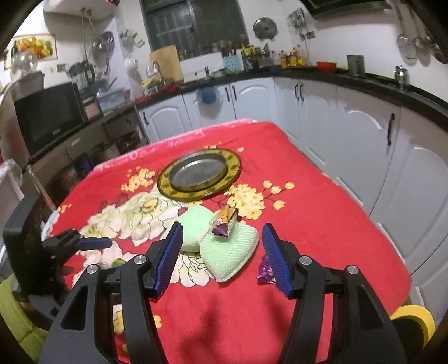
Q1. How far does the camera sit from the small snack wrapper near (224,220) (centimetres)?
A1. The camera is 21.7 cm from the small snack wrapper near (224,220).

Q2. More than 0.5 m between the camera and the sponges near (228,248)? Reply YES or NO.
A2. NO

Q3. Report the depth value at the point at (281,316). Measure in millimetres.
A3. Around 140 mm.

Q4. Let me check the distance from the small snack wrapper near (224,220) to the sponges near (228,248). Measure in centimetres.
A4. Best guess: 3.7 cm.

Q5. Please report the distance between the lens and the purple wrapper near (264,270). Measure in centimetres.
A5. I'd estimate 18.2 cm.

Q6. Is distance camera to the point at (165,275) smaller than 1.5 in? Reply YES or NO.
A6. NO

